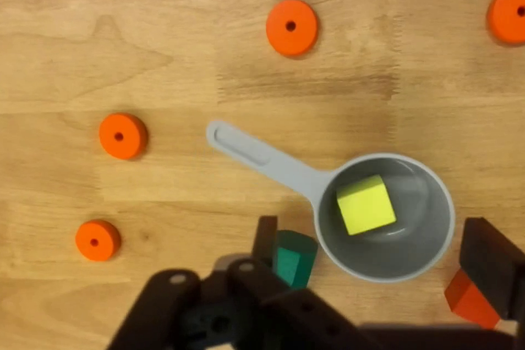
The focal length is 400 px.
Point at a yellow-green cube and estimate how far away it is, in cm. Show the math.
Location: (367, 208)
Endpoints: (341, 214), (389, 197)
Apparent span = √((389 - 341)² + (214 - 197)²) = 51 px
True span ≈ 3.5 cm
Depth = focal length × true span / apparent span = 400 × 3.5 / 51 = 27.5 cm
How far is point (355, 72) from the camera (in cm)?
29.0
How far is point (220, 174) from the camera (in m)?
0.324
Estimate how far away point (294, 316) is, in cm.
9.0
